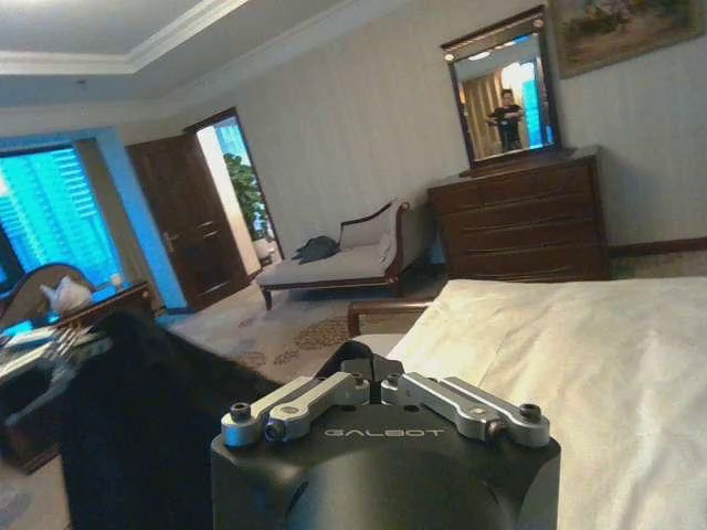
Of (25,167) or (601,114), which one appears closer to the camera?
(601,114)

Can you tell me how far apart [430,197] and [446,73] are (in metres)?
0.995

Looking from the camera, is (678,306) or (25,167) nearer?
(678,306)

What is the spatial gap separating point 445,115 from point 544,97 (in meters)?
0.748

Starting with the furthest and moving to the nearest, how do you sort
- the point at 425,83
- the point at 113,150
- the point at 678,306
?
1. the point at 113,150
2. the point at 425,83
3. the point at 678,306

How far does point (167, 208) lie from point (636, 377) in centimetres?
485.7

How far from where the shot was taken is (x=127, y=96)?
447.9cm

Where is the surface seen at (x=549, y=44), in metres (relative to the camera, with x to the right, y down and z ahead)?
(1.392, -1.560, 2.976)

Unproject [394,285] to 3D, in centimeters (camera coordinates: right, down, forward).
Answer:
(37.1, 13.3, 350.1)

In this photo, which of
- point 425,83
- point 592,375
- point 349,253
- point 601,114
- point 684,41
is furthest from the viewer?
point 349,253

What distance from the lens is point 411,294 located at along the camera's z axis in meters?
3.572

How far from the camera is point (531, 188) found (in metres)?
2.952

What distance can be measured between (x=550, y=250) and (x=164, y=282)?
4209 millimetres

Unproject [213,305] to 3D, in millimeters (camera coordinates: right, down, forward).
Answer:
(-1633, 440, 5227)

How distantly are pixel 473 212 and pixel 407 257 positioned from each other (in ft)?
2.022

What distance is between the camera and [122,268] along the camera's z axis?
4971mm

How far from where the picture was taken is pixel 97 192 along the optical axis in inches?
189.79

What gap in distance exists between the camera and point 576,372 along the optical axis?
3.697ft

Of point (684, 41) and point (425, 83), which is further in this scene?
point (425, 83)

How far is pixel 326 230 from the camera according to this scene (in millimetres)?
4586

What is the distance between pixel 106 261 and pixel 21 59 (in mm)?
2389

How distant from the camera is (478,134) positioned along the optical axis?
3.418m

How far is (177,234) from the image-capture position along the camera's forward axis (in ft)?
16.426
